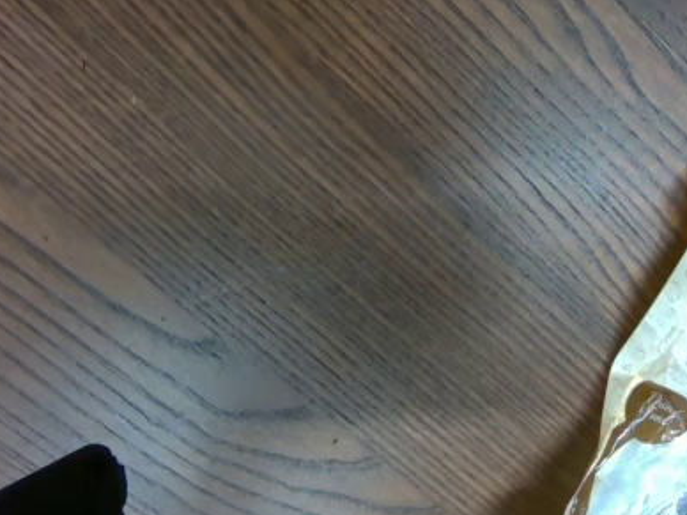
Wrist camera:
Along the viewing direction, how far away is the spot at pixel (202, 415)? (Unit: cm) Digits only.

20.6

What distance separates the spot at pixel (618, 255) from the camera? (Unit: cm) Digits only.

17.8

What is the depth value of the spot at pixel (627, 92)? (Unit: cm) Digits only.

16.9

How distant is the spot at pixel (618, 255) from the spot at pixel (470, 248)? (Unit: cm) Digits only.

4.9

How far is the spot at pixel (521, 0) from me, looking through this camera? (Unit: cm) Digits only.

16.7

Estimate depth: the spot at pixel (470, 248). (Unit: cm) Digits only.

18.4

